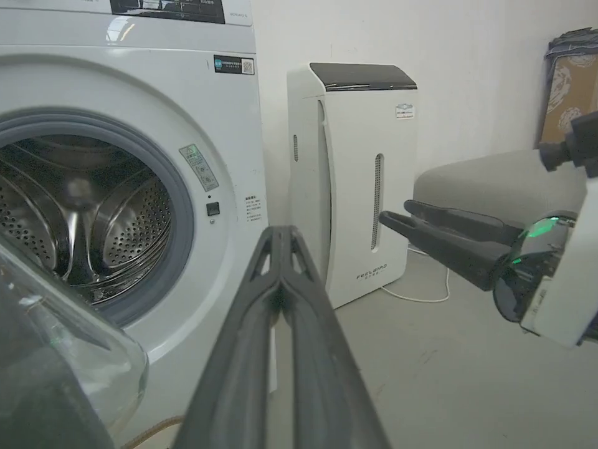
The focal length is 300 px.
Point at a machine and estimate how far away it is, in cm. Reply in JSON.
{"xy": [352, 100], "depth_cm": 79.1}
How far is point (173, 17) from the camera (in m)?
0.405
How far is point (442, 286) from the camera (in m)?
1.104
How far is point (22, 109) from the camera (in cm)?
35.8
